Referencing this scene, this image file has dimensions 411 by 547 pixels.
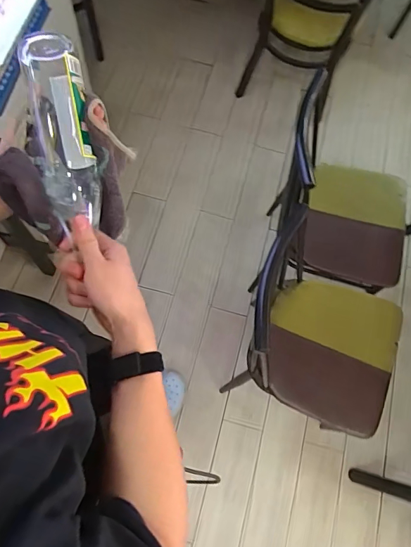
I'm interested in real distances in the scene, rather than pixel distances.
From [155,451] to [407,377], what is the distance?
1.639 metres

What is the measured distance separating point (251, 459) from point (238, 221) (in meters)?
1.013

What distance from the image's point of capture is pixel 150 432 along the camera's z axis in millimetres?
420

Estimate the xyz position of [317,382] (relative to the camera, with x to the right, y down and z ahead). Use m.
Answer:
(0.322, 0.312, 1.204)

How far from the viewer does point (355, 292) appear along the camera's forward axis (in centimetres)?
132.1

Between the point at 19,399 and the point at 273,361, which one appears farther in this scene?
the point at 273,361

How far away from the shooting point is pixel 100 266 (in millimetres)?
454

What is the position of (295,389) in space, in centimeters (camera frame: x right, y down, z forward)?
(25.7, 33.2, 120.1)

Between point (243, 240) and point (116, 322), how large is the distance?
1.514 m

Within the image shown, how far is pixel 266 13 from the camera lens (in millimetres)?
1612

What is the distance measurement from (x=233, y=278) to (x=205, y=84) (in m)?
0.967

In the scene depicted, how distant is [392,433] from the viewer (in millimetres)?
1658

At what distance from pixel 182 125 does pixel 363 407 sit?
141.3cm

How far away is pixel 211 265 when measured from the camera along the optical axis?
1.776 m

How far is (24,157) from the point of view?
44.4 cm

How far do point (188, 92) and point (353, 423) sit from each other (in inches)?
62.58

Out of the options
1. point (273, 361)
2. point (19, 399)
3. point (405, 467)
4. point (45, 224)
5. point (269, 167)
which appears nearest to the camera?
point (19, 399)

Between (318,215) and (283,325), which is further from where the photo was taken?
(318,215)

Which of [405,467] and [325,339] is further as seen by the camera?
[405,467]

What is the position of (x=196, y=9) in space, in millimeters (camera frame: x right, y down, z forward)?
(-43, -1281, 2034)

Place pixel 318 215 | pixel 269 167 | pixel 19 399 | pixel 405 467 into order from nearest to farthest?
pixel 19 399 → pixel 318 215 → pixel 405 467 → pixel 269 167

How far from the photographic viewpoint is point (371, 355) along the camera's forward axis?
4.027 feet

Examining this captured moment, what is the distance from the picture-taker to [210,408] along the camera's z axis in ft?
5.175
